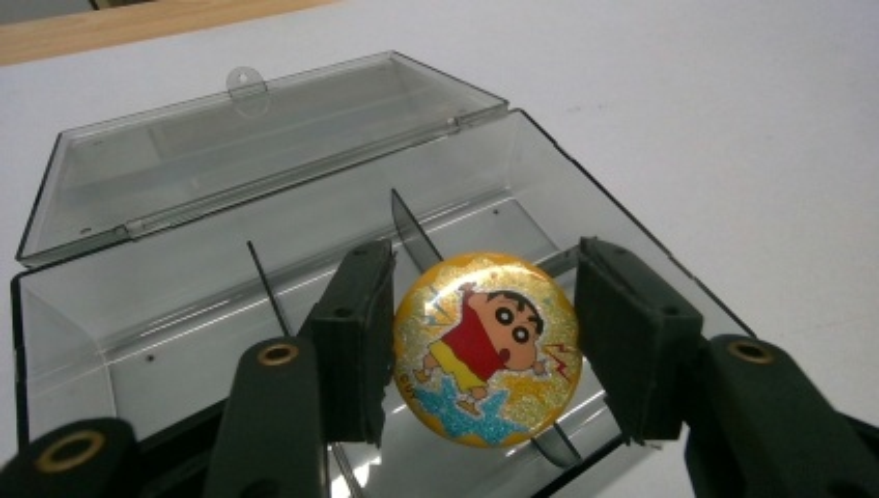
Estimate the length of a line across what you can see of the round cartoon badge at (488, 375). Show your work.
Physical span ≈ 3.8 cm
Endpoints: (488, 254), (488, 445)
Span in pixels = 445 - 254 = 191 px
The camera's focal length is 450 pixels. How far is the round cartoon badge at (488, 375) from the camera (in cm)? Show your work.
Distance from the camera = focal length * physical span / span in pixels = 450 * 3.8 / 191 = 9.0 cm
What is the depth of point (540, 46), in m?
0.304
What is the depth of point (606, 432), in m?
0.157
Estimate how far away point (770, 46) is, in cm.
32.5
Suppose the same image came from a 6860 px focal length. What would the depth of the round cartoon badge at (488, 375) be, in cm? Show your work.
Distance from the camera = focal length * physical span / span in pixels = 6860 * 3.8 / 191 = 136.5 cm
